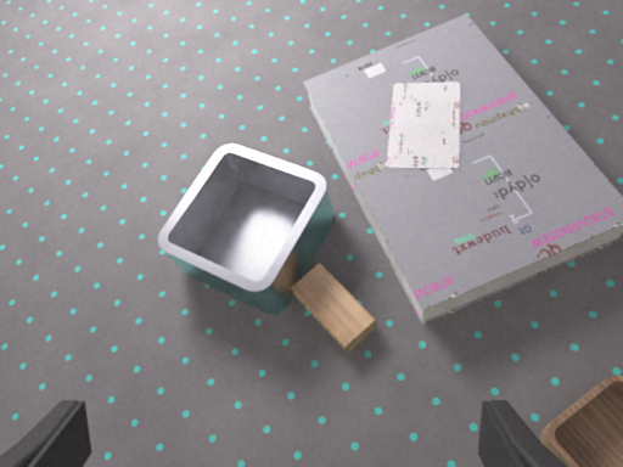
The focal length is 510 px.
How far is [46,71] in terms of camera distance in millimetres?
577

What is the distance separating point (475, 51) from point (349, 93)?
0.112m

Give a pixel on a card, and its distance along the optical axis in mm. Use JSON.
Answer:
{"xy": [425, 125], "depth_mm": 406}

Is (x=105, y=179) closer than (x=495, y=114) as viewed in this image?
No

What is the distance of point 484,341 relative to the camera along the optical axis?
354 millimetres

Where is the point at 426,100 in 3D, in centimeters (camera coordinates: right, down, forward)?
(9.5, -11.0, 41.7)

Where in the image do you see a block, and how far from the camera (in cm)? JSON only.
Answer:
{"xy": [334, 308], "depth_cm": 36.8}

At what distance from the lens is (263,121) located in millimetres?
485

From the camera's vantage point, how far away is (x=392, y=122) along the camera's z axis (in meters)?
0.413

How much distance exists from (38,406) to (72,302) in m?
0.085

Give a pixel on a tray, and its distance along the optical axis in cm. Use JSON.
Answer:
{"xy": [250, 226], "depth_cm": 42.9}

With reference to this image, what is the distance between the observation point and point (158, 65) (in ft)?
1.799

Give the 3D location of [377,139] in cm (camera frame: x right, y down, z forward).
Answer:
(5.3, -7.6, 40.9)

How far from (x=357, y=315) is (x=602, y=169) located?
8.95 inches

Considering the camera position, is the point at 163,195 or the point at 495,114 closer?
the point at 495,114

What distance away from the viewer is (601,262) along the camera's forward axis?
0.365m

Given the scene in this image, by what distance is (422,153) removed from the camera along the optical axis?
1.292ft

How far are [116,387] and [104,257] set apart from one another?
0.117 meters

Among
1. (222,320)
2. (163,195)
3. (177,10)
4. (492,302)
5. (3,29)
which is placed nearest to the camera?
(492,302)

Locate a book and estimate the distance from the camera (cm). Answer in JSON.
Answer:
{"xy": [497, 186], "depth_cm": 37.0}

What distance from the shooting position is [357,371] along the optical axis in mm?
360
